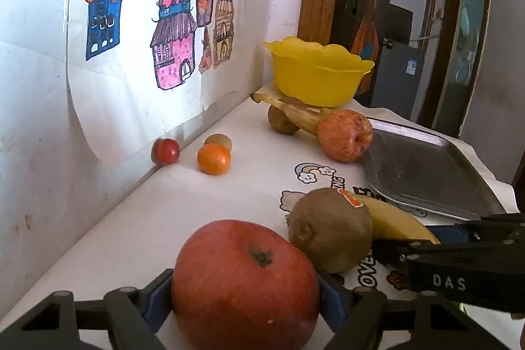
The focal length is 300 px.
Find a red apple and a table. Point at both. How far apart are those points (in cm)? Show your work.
Red apple: at (244, 286), depth ≈ 10.8 cm
Table: at (169, 205), depth ≈ 23.8 cm
Offset across the image ≈ 6.7 cm
Depth offset = 23.8 - 10.8 = 13.0 cm
Straight-line distance = √(offset across the image² + depth offset²) = √(6.7² + 13.0²) = 14.6 cm
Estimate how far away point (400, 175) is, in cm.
34.4
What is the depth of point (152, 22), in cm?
20.6
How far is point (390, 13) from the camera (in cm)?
179.2
